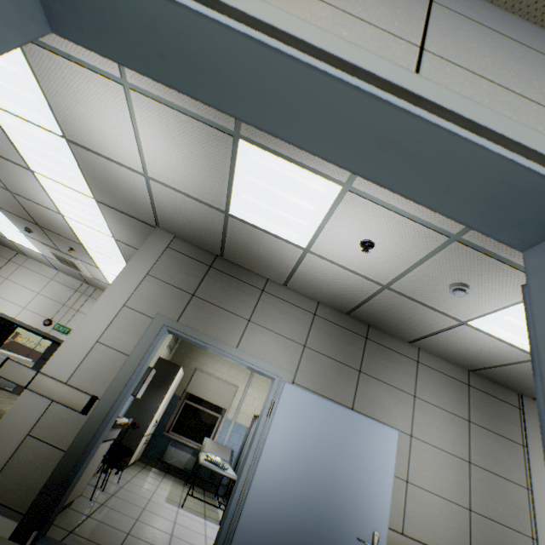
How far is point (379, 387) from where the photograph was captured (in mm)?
3604

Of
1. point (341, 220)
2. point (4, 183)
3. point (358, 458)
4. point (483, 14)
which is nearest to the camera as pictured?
point (483, 14)

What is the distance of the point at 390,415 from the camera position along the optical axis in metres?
3.47

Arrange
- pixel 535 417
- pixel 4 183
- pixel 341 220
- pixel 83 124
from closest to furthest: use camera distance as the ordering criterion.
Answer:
pixel 341 220, pixel 83 124, pixel 535 417, pixel 4 183

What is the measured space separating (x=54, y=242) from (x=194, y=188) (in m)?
5.20

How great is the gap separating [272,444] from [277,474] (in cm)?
27

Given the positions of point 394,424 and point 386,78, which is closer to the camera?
point 386,78

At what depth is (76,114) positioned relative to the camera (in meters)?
2.71

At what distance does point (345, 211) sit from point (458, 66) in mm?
1693

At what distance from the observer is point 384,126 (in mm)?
647

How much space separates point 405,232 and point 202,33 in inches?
88.5

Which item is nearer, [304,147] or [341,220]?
[304,147]

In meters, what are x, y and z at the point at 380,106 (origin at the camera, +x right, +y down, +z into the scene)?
(0.24, -0.38, 0.62)

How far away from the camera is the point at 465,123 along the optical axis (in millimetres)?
611

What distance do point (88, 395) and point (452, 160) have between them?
3.53m

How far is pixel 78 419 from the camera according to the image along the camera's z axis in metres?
2.75

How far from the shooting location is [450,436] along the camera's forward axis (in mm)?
3518

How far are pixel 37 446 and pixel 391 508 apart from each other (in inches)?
145

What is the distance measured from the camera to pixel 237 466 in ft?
21.2

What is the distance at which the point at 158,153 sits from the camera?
8.96ft

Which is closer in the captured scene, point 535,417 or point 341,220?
point 341,220

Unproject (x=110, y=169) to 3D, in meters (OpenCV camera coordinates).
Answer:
(-1.92, -1.22, 3.22)

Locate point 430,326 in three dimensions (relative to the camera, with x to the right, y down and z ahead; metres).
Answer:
(2.00, 0.69, 3.45)
